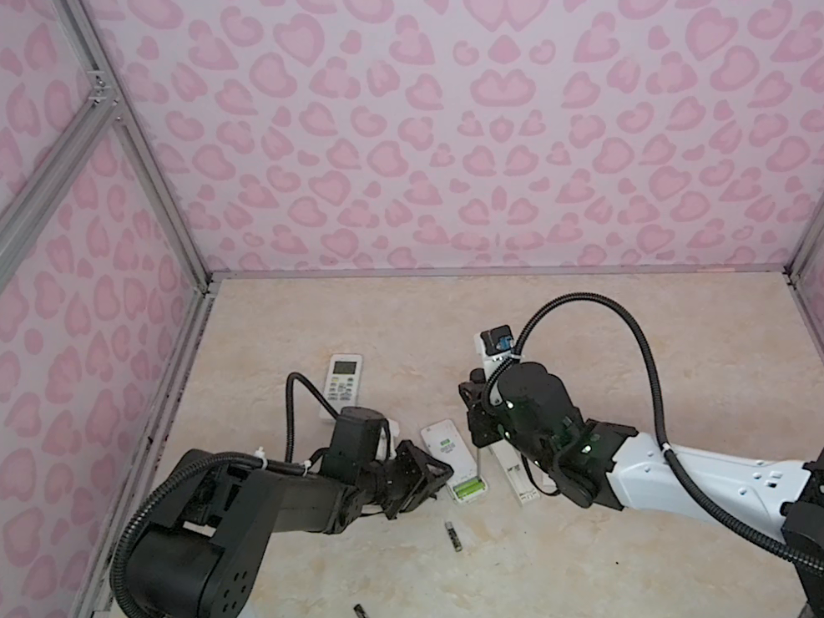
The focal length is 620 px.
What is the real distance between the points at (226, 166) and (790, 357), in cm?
103.7
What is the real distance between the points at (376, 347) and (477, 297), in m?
0.221
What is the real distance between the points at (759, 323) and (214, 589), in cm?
102.1
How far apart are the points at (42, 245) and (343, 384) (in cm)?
46.4
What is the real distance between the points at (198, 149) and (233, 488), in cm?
71.0
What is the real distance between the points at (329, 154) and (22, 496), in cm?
66.2
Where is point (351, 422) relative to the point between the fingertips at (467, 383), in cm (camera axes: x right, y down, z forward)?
-14.3, 4.0, -9.2
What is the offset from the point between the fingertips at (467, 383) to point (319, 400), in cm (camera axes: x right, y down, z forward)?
-22.0, 3.1, 6.4
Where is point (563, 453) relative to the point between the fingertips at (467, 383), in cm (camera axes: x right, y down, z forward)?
10.1, 5.4, -20.6
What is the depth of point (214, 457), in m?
0.534
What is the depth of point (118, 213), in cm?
99.7
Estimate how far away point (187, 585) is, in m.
0.463
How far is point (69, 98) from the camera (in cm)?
87.8
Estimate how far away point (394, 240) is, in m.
1.205
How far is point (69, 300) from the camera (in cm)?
88.4
